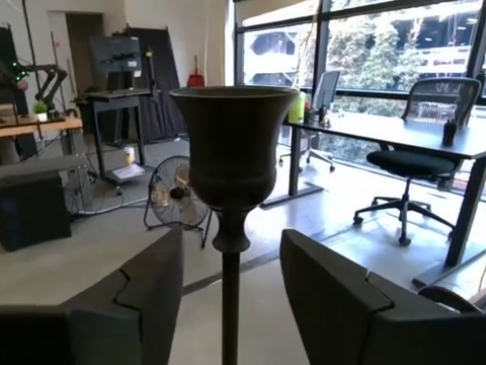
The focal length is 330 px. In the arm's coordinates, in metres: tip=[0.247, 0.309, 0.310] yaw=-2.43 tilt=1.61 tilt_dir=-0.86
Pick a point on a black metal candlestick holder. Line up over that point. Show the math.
Black metal candlestick holder: pixel (228, 194)
Where the gripper would land: (231, 243)
Error right in the image ≈ -0.001 m
Error up in the image ≈ 0.005 m
Image right, in the arm's axes = (cos(yaw), sin(yaw)) = (cos(-2.43), sin(-2.43)) = (-0.757, -0.653)
Image up, in the arm's axes = (-sin(yaw), cos(yaw)) = (0.653, -0.757)
Move = error right × image right + error up × image up = -0.001 × (-0.757, -0.653) + 0.005 × (0.653, -0.757) = (0.004, -0.003) m
New position = tip + move = (0.247, 0.309) + (0.004, -0.003) = (0.251, 0.306) m
Length of the move = √(0.004² + (-0.003)²) = 0.005 m
Lined up before the move (within 0.02 m)? 0.005 < 0.02, so yes
